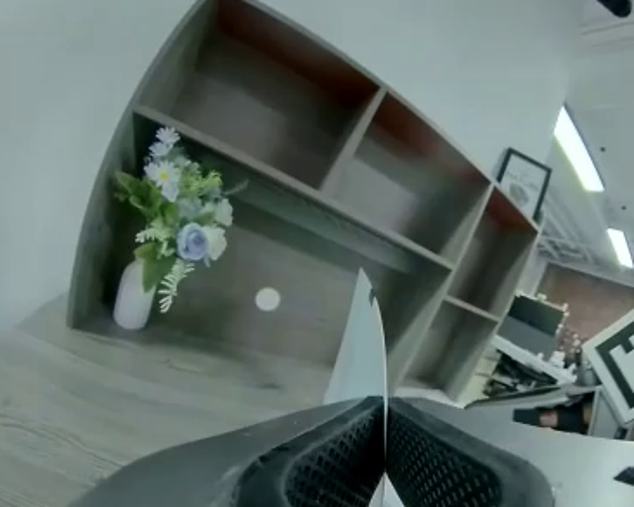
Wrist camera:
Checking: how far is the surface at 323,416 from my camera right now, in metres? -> 0.088 m.
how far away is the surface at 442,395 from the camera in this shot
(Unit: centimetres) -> 62.7 cm.
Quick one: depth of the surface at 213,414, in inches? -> 13.6 in.
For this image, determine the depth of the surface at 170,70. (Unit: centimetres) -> 34.5 cm.
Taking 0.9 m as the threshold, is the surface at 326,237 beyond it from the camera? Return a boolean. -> False
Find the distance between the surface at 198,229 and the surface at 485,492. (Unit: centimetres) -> 34.9 cm.
